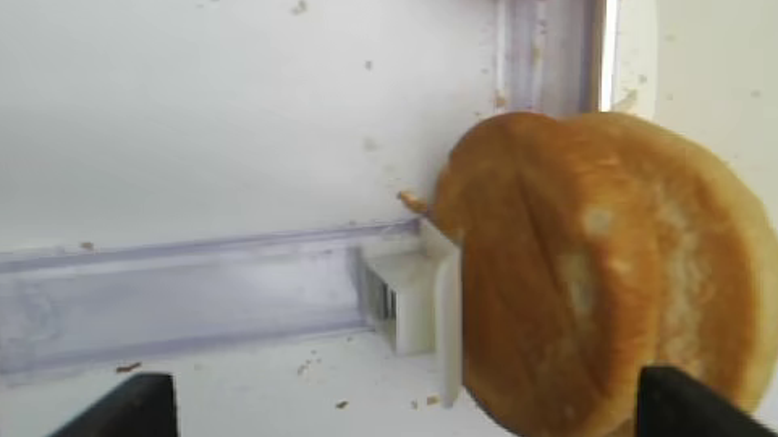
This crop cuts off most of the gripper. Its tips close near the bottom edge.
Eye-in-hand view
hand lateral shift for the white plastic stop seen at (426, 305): Right 0.6 centimetres
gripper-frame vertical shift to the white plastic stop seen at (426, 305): Down 2.2 centimetres
